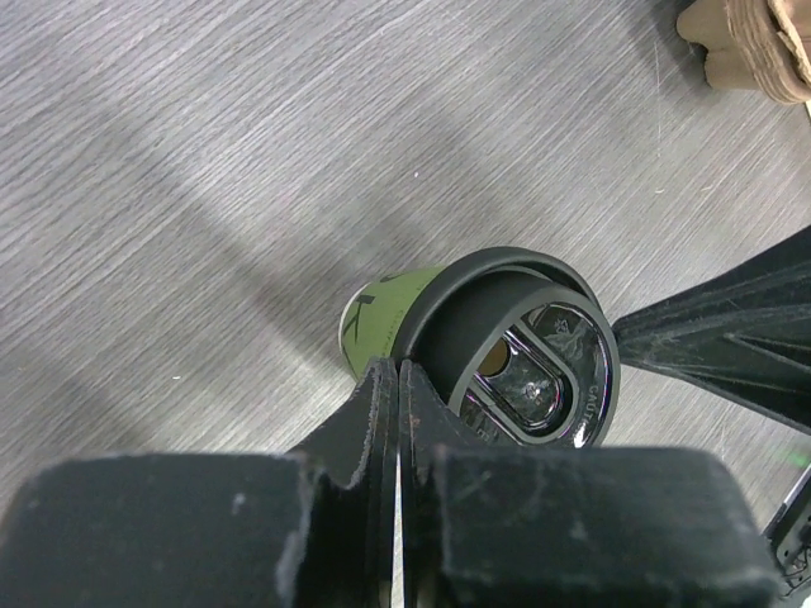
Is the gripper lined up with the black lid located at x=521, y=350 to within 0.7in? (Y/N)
N
